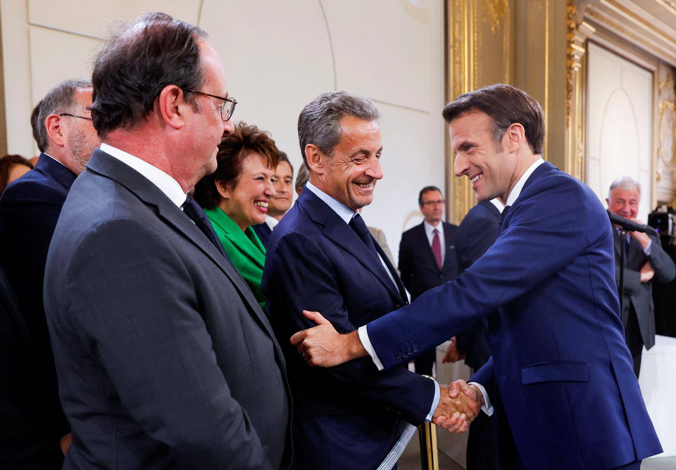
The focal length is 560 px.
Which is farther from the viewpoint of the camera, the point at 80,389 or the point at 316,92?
the point at 316,92

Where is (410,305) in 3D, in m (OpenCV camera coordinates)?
(0.19, 0.19, 1.48)

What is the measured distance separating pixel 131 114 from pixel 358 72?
441cm

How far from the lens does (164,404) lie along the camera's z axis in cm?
83

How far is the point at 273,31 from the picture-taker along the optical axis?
4.56 metres

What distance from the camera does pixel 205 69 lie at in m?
1.05

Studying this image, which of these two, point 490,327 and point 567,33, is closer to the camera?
point 490,327

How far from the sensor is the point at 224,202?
2.02 meters

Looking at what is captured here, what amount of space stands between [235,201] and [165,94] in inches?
40.2

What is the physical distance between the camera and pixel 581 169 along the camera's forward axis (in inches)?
309

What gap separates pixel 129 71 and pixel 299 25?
4.04 m

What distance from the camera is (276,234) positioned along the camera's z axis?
1.52 meters

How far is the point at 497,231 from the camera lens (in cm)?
304

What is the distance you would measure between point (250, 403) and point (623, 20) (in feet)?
28.9

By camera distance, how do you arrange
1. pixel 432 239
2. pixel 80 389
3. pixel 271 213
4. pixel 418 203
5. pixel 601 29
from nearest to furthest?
pixel 80 389 → pixel 271 213 → pixel 432 239 → pixel 418 203 → pixel 601 29

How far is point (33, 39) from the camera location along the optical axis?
3.25 metres

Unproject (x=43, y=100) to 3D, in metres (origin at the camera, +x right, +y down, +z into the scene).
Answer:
(-0.94, -0.43, 1.80)

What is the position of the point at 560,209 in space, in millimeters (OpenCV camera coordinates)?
(585, -68, 1482)

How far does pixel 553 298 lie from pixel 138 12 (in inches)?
129

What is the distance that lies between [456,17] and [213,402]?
589 centimetres

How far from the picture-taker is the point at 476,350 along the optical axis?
9.44 feet

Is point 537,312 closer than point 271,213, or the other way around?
point 537,312

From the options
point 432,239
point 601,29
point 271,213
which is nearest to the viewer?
point 271,213
